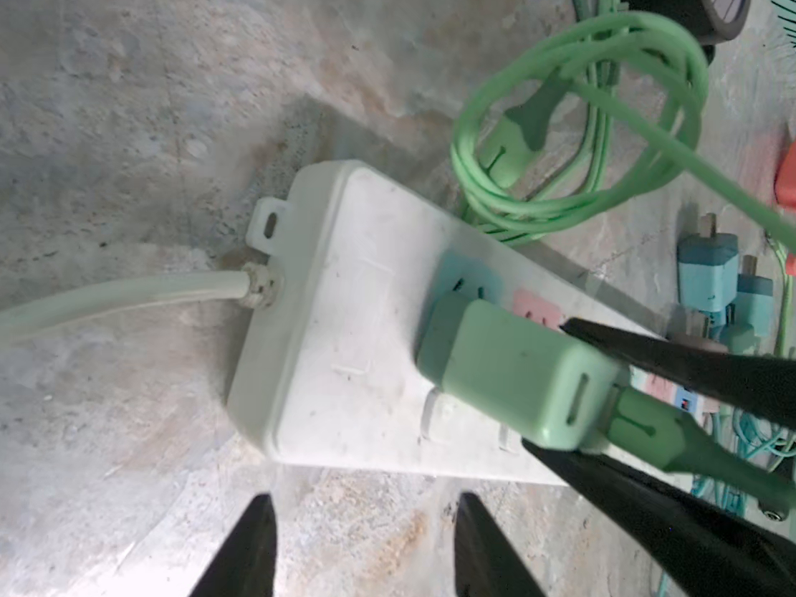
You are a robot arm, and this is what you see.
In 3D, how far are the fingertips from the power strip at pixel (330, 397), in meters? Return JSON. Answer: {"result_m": 0.037}
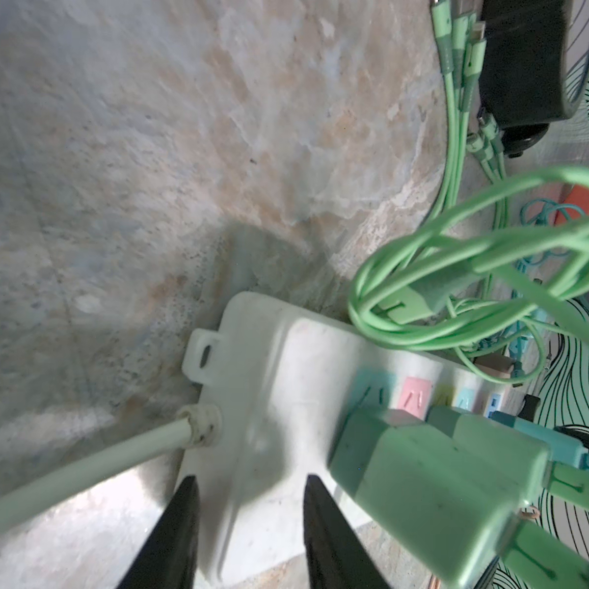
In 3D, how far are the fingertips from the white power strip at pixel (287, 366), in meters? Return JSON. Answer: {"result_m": 0.036}
